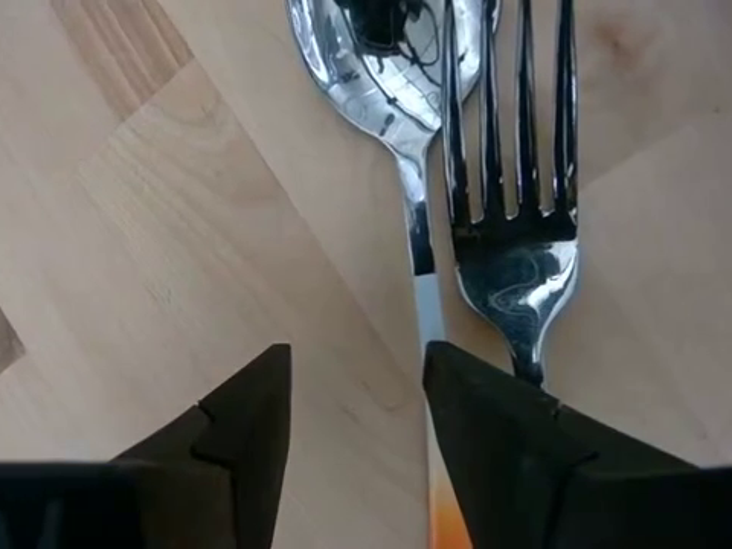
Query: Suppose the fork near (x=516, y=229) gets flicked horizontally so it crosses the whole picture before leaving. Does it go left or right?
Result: Left
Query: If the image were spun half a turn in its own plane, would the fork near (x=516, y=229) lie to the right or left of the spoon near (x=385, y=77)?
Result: Left
